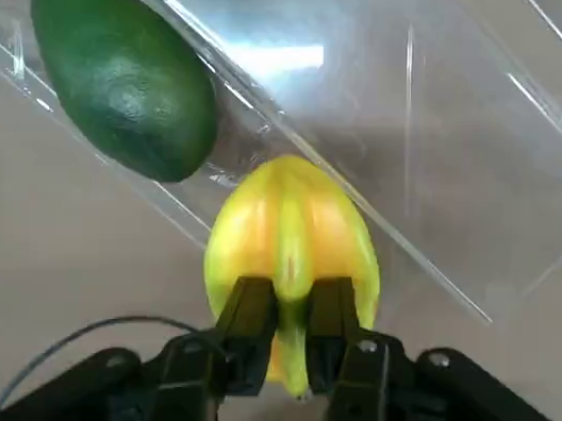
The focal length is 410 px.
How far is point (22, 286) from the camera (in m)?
0.247
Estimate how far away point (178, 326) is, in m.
0.255
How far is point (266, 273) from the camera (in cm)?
14.3
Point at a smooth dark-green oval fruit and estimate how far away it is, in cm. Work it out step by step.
Position in the image: (131, 83)
Endpoints: (73, 119), (167, 24)
Size in the image = √((167 - 73)² + (119 - 24)²) = 134 px
Actual size ≈ 5.2 cm
Depth = focal length · actual size / size in the image = 410 · 5.2 / 134 = 15.9 cm
